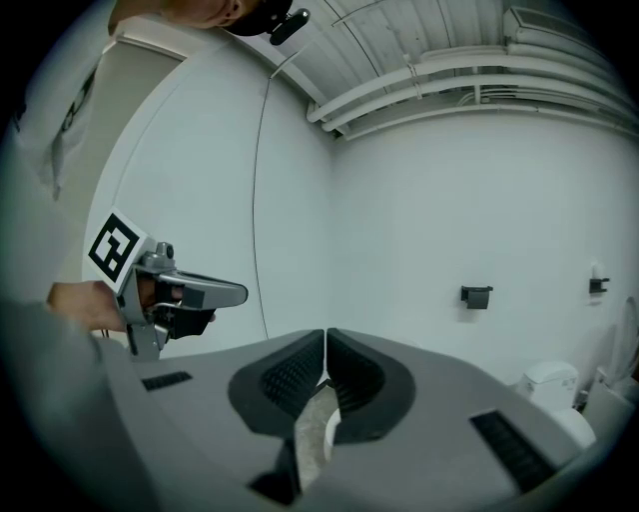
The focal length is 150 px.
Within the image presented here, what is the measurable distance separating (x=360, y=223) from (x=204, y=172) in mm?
1097

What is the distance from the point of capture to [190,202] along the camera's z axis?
1.681ft

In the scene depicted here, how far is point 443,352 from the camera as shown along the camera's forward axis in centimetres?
73.3

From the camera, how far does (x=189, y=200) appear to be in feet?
1.666

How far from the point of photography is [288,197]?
967mm

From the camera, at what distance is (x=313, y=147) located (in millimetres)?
1172

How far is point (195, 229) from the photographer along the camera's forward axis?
0.538 meters

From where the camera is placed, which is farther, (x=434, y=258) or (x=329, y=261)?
(x=329, y=261)

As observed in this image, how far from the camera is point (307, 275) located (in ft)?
3.615

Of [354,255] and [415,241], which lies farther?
[354,255]

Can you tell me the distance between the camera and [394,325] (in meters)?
0.964

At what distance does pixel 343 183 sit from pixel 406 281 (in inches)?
39.90

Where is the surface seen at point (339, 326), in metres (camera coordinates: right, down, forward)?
(0.130, 0.623, 1.217)

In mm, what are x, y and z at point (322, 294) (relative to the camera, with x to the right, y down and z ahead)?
(-15, 344, 1254)

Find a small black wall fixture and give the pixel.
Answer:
(475, 296)

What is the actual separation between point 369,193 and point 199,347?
4.900ft

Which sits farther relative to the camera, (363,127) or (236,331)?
(363,127)

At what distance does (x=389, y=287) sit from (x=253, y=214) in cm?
101.1
